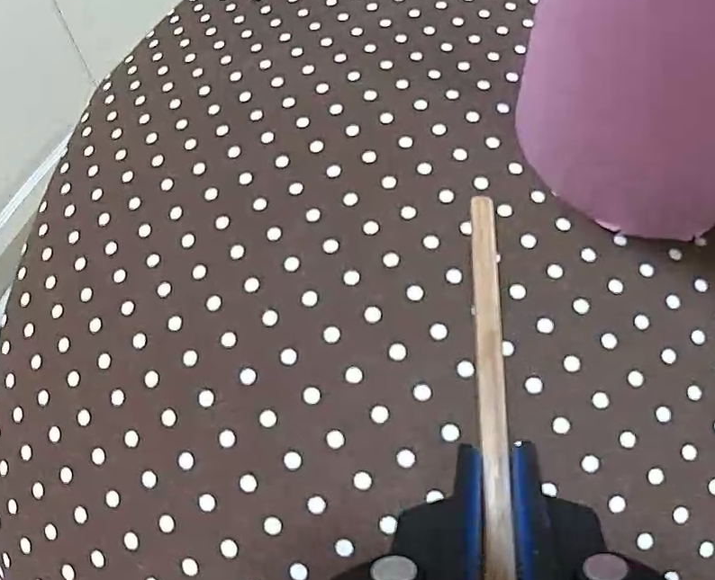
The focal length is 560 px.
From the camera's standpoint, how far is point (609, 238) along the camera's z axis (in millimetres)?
143

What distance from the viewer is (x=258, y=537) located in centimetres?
11.9

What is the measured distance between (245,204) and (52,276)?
6.8cm

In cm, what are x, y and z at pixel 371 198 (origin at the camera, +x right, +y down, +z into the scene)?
(0.4, -2.6, 15.7)

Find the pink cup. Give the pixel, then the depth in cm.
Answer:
(673, 27), 8.6 cm

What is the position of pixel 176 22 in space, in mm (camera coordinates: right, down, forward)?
(-84, -114, 213)

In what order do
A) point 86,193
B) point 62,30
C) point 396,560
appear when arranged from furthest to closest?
point 62,30 → point 86,193 → point 396,560

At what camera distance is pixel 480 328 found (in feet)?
0.44

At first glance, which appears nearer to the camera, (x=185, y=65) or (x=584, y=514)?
(x=584, y=514)

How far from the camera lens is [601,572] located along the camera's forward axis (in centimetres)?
6.9

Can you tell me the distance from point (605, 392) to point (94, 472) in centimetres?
13.4

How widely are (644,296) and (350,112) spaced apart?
0.11 m

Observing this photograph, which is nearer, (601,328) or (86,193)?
(601,328)

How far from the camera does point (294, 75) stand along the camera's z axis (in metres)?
0.18

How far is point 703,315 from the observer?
0.13 meters

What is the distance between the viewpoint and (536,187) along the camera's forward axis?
0.504 ft

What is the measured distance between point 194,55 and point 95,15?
917 millimetres

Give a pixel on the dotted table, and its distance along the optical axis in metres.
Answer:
[213,260], 0.153 metres

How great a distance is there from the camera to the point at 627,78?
0.344ft
